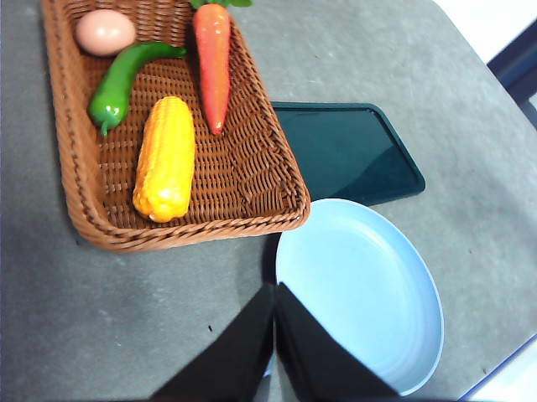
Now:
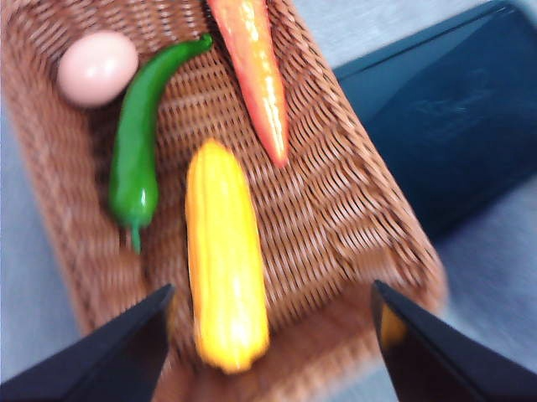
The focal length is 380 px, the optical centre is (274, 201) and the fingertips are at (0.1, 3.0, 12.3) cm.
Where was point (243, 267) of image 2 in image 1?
[183, 157]
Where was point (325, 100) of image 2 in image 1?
[256, 97]
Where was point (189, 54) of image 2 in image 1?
[168, 51]
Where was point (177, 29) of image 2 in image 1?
[163, 37]
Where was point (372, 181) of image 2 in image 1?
[276, 145]
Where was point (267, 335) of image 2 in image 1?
[187, 206]
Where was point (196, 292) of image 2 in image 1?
[144, 164]
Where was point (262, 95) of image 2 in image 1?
[214, 85]
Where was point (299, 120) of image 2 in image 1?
[235, 110]
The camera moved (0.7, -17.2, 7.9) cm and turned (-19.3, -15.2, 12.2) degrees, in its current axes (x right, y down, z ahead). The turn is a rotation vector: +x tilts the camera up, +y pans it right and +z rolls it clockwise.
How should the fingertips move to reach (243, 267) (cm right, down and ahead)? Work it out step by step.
In image 1: (183, 157)
Lens distortion: small
Corrected for the turn = (183, 157) rotated by (19.3, 15.2, -12.2) degrees = (260, 32)
Parallax in y = 32 − 267 = -235 px
Pixels from centre = 32 − 201 = -169 px
Depth = (focal length × move down − pixels from centre × move ahead) / parallax = (380 × (-17.2) − (-169) × 7.9) / (-235) = (-6536 − (-1335.1)) / (-235) = -5200.9 / (-235) = 22.1 cm
Right of the camera = (x − centre x) × depth / focal length = (243 − 274) × 22.1 / 380 = -1.8 cm
Down from the camera = (y − centre y) × depth / focal length = (267 − 201) × 22.1 / 380 = 3.8 cm
From the fingertips = (right, down, depth) − fingertips = (-1.8, 3.8, 22.1) − (0.1, 3.0, 12.3) = (-1.9, 0.8, 9.8) cm
Between the fingers? no
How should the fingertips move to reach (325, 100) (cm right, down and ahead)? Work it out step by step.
In image 1: (256, 97)
Lens distortion: small
Corrected for the turn = (256, 97) rotated by (19.3, 15.2, -12.2) degrees = (322, -68)
Parallax in y = -68 − 100 = -168 px
Pixels from centre = -68 − 201 = -269 px
Depth = (focal length × move down − pixels from centre × move ahead) / parallax = (380 × (-17.2) − (-269) × 7.9) / (-168) = (-6536 − (-2125.1)) / (-168) = -4410.9 / (-168) = 26.3 cm
Right of the camera = (x − centre x) × depth / focal length = (325 − 274) × 26.3 / 380 = 3.5 cm
Down from the camera = (y − centre y) × depth / focal length = (100 − 201) × 26.3 / 380 = -7.0 cm
From the fingertips = (right, down, depth) − fingertips = (3.5, -7.0, 26.3) − (0.1, 3.0, 12.3) = (3.4, -10.0, 14.0) cm
Between the fingers? no
